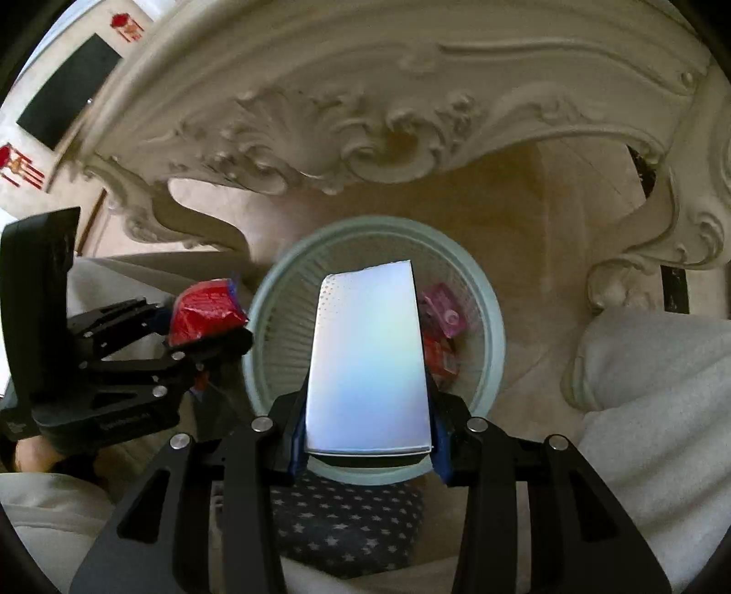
the spot at 467,234 depth: 47.2 centimeters
lens-to-spot at 270,363 distance: 28.3 centimeters
measured distance the spot at 494,251 to the spot at 467,234: 5.8 centimeters
distance camera to the spot at 210,254: 45.7 centimeters
the spot at 328,84-to-spot at 494,251 depth gap: 32.0 centimeters
distance the spot at 270,363 to the spot at 328,84: 26.3 centimeters
direct distance the spot at 436,306–the spot at 447,369: 7.2 centimeters
estimated depth of the spot at 447,369: 29.5 centimeters
